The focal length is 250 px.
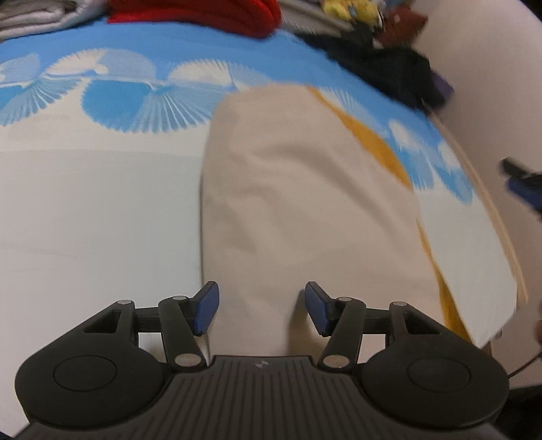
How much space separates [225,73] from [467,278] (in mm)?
683

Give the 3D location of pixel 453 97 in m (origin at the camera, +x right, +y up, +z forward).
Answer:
(1.191, 0.823, 1.115)

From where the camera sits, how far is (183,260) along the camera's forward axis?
23.0 centimetres

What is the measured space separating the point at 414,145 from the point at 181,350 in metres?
0.817

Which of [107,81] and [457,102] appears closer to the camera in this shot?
[107,81]

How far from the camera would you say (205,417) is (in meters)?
0.041

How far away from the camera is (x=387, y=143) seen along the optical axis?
565mm

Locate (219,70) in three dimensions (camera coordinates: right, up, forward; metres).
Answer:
(-0.099, 0.341, 0.470)

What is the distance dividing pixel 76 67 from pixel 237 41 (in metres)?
0.472

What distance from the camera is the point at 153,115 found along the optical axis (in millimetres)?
326

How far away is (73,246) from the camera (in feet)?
0.641

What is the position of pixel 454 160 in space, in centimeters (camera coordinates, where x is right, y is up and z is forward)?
(75.6, 26.6, 77.9)

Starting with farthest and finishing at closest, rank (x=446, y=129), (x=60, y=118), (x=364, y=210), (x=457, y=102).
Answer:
1. (x=457, y=102)
2. (x=446, y=129)
3. (x=60, y=118)
4. (x=364, y=210)

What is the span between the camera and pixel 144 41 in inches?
17.96

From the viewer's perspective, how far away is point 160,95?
356 millimetres

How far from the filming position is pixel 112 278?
195 mm

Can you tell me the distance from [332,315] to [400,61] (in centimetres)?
116.5

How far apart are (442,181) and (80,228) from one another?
824 mm

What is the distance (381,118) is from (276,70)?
1.120 ft

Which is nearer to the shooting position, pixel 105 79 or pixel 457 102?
pixel 105 79

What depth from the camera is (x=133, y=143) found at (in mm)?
284

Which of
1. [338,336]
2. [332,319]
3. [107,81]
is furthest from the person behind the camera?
[107,81]

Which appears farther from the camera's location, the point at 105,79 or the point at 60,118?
the point at 105,79
